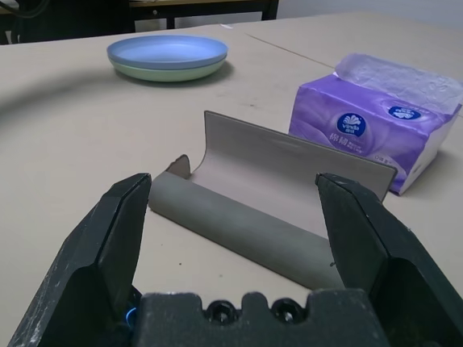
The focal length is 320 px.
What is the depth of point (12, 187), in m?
0.263
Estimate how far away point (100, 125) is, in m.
0.356
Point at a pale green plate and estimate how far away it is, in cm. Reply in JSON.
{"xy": [164, 74], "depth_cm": 44.1}
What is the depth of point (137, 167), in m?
0.293
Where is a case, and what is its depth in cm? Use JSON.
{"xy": [269, 198], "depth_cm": 26.2}
